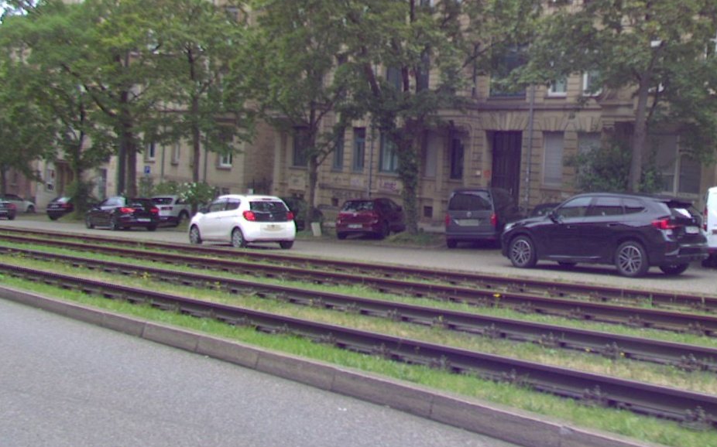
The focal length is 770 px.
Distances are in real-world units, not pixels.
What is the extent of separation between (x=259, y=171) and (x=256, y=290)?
3463 centimetres

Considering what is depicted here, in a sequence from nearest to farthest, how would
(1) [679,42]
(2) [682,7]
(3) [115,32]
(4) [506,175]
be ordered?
(2) [682,7], (1) [679,42], (4) [506,175], (3) [115,32]

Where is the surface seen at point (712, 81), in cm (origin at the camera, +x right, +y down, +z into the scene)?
(927, -362, 1896)

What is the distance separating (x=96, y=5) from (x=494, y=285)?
34497mm

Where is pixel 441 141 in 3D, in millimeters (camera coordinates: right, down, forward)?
(3474, -3276, 31839)

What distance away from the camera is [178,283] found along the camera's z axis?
1215cm

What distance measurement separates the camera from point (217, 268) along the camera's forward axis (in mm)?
14055

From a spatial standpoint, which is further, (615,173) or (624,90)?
(624,90)

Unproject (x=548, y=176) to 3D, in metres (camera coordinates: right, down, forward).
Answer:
(7.03, -1.65, 27.94)

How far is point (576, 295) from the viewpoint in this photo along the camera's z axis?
404 inches

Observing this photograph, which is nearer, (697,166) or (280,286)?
(280,286)

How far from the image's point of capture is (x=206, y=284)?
11.9 m

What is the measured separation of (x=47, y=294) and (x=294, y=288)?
291 centimetres

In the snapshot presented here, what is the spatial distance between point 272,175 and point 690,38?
2644 cm

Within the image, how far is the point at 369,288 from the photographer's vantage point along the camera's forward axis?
438 inches

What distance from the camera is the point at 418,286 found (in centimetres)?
1104

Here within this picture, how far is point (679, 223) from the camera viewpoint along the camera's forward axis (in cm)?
1330

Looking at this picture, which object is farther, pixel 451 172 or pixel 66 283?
pixel 451 172

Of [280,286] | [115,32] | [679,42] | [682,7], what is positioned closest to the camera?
[280,286]

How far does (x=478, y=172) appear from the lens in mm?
30534

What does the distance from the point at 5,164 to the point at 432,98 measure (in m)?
46.5

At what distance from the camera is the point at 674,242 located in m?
13.3

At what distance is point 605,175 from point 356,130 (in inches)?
758
